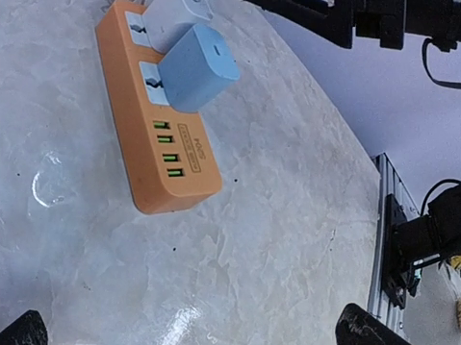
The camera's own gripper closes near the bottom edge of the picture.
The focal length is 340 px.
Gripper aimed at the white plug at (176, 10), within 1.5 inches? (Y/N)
N

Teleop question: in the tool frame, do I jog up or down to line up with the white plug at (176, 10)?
up

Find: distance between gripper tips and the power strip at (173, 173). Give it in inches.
4.4 inches

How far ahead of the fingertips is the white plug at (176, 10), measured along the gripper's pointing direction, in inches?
6.8 inches

